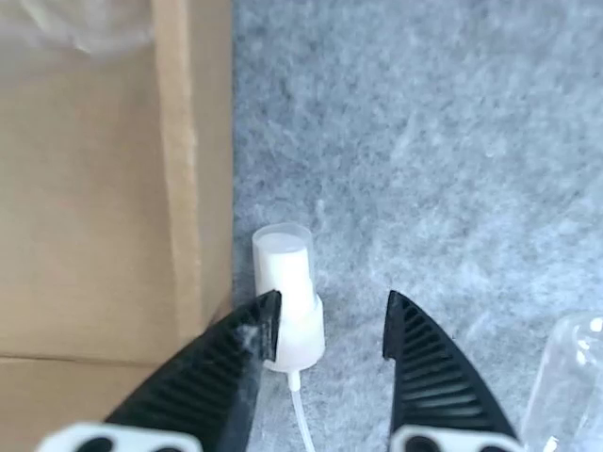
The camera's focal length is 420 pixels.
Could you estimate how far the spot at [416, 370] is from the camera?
About 93 mm
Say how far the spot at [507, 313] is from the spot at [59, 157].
About 143 mm
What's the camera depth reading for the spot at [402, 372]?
About 93 mm
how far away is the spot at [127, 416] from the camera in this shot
About 82 mm
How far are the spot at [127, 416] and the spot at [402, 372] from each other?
About 57 mm
